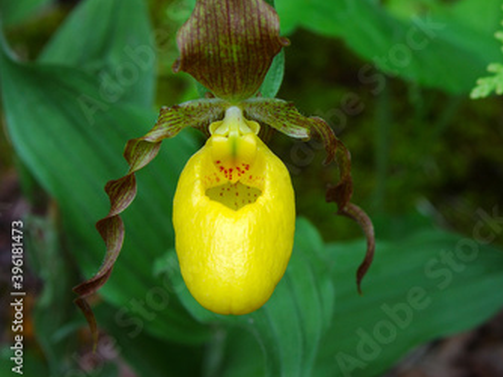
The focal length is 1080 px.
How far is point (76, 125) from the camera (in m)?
0.279
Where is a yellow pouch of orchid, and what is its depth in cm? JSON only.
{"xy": [234, 219], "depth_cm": 22.2}
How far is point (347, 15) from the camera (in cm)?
28.5
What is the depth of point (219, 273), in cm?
21.5
